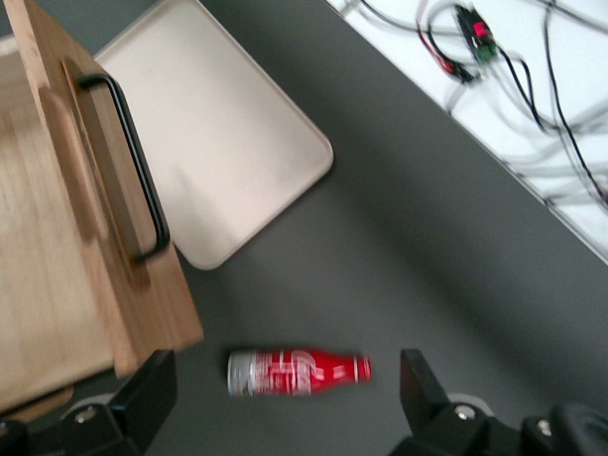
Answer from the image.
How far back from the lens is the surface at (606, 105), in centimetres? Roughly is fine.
53
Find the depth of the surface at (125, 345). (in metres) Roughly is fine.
0.24
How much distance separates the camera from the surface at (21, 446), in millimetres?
93
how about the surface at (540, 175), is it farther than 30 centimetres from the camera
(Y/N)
Y.
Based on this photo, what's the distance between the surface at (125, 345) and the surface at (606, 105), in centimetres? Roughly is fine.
66
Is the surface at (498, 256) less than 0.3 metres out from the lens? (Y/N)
N.
